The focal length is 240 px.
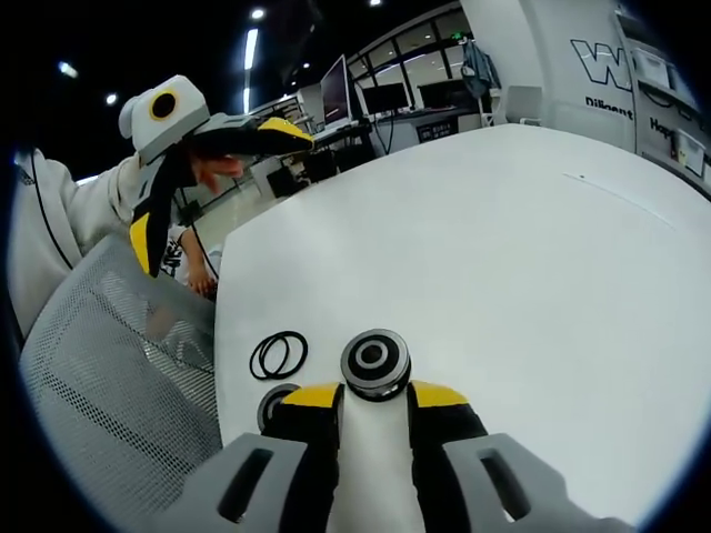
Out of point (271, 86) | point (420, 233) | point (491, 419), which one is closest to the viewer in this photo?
point (491, 419)

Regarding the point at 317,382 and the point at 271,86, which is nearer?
the point at 317,382

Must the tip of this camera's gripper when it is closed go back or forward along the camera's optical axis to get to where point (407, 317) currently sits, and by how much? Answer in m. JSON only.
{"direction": "forward", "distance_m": 0.044}

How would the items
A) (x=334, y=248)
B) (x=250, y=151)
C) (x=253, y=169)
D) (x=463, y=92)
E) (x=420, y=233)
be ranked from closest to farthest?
(x=250, y=151), (x=420, y=233), (x=334, y=248), (x=463, y=92), (x=253, y=169)

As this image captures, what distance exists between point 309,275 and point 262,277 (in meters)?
0.078

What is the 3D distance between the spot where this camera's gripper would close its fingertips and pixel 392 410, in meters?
0.022

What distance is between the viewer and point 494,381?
0.365 feet

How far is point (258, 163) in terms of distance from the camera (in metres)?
3.230

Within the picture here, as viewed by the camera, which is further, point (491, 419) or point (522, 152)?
point (522, 152)

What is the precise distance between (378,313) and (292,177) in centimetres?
388.4

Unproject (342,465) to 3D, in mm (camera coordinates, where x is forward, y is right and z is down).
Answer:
(98, -13, 108)

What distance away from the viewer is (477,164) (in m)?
0.382

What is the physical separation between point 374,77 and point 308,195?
4774mm

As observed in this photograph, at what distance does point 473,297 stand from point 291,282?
0.184 metres

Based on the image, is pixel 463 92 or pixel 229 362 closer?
pixel 229 362

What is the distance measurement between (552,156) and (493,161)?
0.568 feet

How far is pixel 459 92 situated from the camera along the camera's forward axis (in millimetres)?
1780

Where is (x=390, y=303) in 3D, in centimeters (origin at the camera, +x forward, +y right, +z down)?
(18.5, 2.0, 2.5)

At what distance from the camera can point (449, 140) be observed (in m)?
0.598

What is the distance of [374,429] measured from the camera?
0.112 metres

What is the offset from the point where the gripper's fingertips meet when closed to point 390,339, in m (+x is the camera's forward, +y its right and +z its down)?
(0.011, 0.011, -0.022)

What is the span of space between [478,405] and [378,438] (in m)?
0.058

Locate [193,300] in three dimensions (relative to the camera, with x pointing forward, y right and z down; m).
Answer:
(0.254, -0.232, 0.037)

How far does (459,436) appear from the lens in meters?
0.054

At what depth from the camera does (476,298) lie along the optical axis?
0.533ft

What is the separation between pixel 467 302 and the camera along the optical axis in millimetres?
162

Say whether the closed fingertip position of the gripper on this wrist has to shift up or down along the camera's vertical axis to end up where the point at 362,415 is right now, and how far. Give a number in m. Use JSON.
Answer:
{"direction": "down", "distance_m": 0.023}
